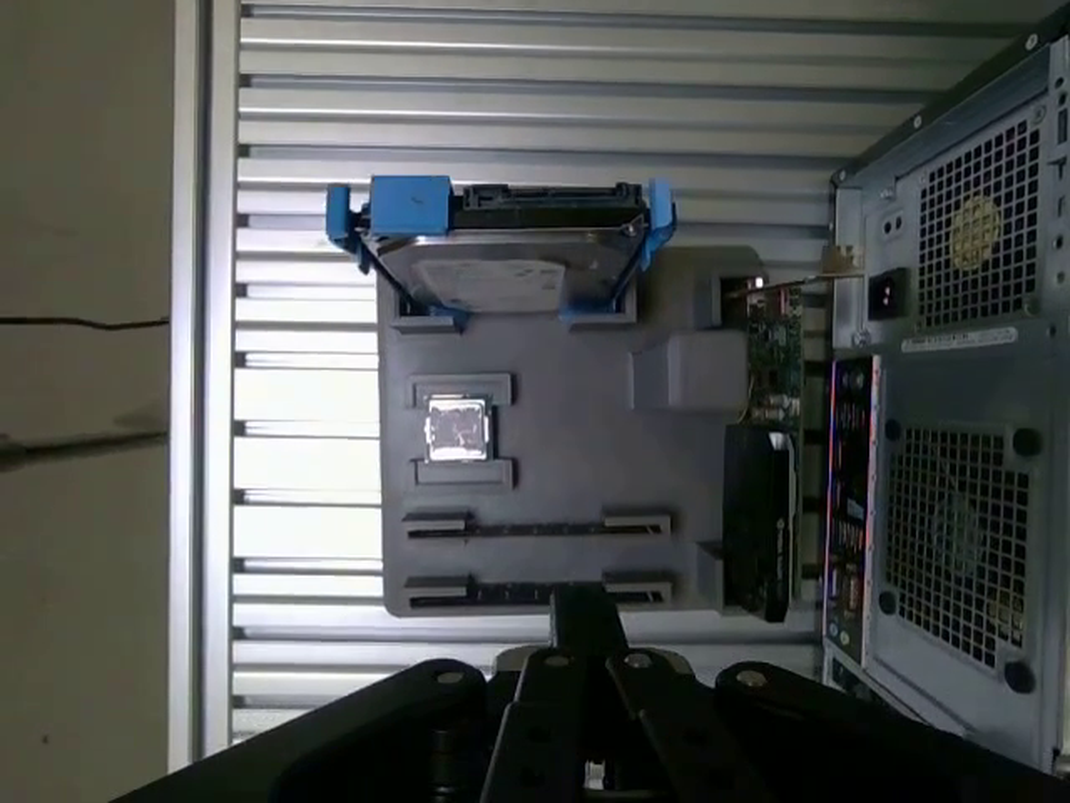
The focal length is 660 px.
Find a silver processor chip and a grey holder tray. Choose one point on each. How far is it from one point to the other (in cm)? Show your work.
Silver processor chip: at (455, 429), depth ≈ 36.0 cm
Grey holder tray: at (552, 377), depth ≈ 37.1 cm
Offset in the image plane ≈ 6.0 cm
Depth offset = 37.1 − 36.0 = 1.1 cm
Distance = √(offset in the image plane² + depth offset²) = √(6.0² + 1.1²) = 6.1 cm
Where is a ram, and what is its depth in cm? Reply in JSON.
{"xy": [535, 527], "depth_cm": 37.1}
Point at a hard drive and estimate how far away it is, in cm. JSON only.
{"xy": [504, 276], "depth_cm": 27.6}
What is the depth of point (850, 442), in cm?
34.9
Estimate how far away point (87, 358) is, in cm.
121.0
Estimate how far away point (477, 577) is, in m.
0.373
